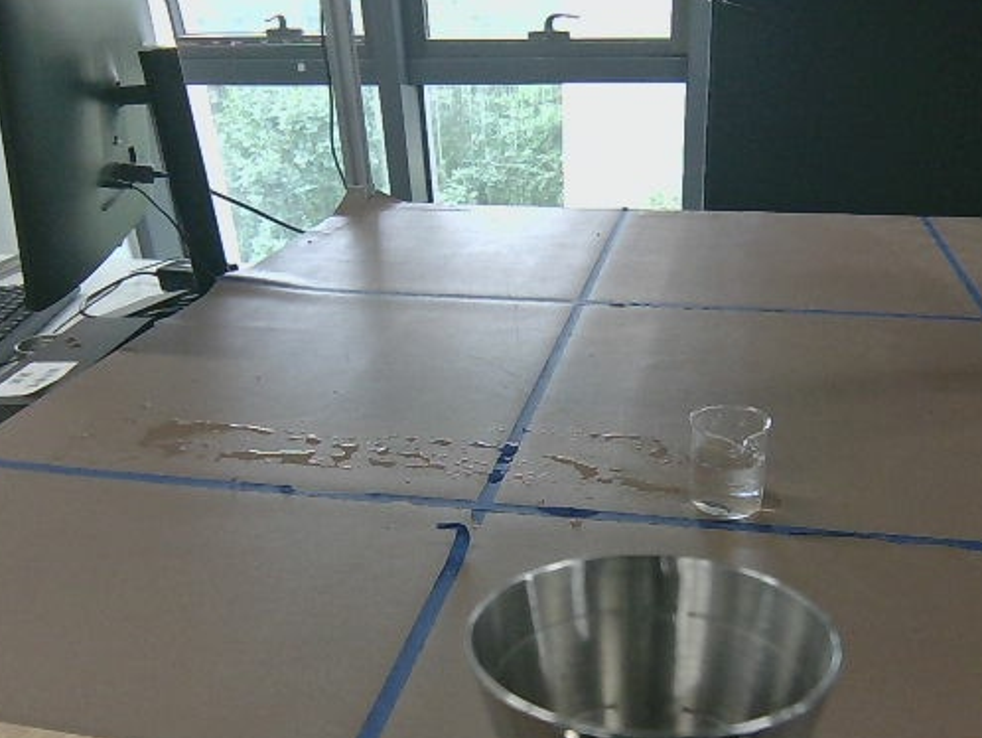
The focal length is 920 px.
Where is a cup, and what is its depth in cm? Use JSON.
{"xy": [734, 476], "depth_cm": 58.2}
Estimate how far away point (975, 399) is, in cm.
72.1
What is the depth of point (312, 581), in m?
0.523
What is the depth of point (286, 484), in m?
0.619
